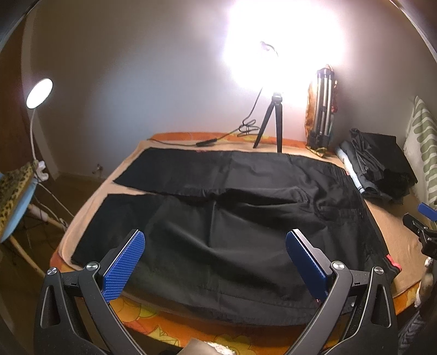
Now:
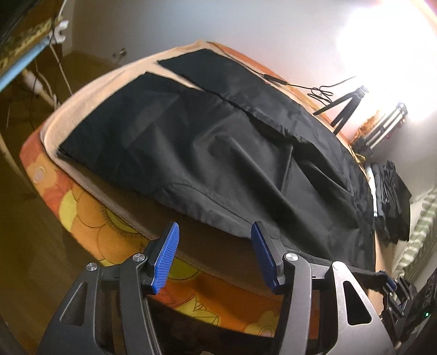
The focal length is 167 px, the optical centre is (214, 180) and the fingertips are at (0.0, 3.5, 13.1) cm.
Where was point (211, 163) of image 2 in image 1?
[152, 246]
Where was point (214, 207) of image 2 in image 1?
[156, 278]
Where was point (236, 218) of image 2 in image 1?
[174, 281]
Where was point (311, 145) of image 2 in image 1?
[231, 190]
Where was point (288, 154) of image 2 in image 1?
[212, 210]
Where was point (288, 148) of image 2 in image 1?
[212, 204]
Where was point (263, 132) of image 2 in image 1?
[193, 201]
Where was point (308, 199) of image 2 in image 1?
[244, 236]
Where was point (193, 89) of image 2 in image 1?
[138, 196]
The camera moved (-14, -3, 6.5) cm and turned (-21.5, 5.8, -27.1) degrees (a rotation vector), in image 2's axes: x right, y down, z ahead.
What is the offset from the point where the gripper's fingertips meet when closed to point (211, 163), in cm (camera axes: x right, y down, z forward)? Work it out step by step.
Match in image 1: (152, 246)
Lens distortion: too large to triangulate
Depth ≈ 18.2 cm
Right of the camera = (x - centre x) * depth / focal length = (211 - 214) * 18.2 / 167 = -0.3 cm
Down from the camera = (y - centre y) * depth / focal length = (163 - 180) * 18.2 / 167 = -1.9 cm
Offset = (right, down, depth) - fingertips = (-0.3, -1.9, 18.2) - (0.0, 3.5, 13.1) = (-0.3, -5.4, 5.1) cm
Between the fingers? no
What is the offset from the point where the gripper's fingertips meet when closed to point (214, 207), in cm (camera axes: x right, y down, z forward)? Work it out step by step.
Match in image 1: (156, 278)
Lens distortion: too large to triangulate
Depth ≈ 14.4 cm
Right of the camera = (x - centre x) * depth / focal length = (214 - 214) * 14.4 / 167 = 0.0 cm
Down from the camera = (y - centre y) * depth / focal length = (207 - 180) * 14.4 / 167 = 2.3 cm
Offset = (right, down, depth) - fingertips = (0.0, 2.3, 14.4) - (0.0, 3.5, 13.1) = (0.0, -1.2, 1.3) cm
Between the fingers? no
